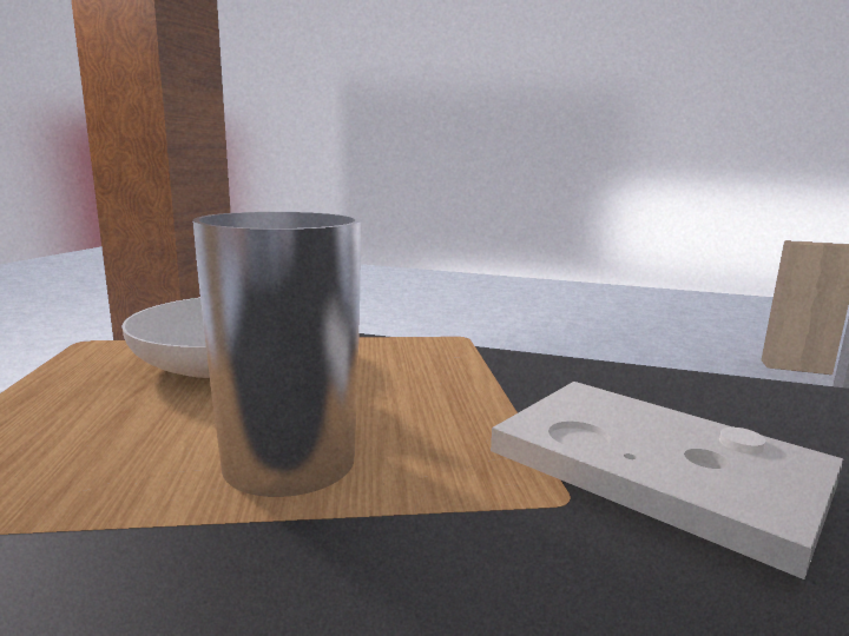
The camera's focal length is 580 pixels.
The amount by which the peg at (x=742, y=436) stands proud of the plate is 0.6 cm.
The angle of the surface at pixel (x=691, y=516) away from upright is 0 deg.
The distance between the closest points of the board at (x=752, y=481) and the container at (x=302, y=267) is 9.7 cm.
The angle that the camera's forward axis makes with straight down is 74 deg.
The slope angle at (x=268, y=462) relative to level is 87 deg.
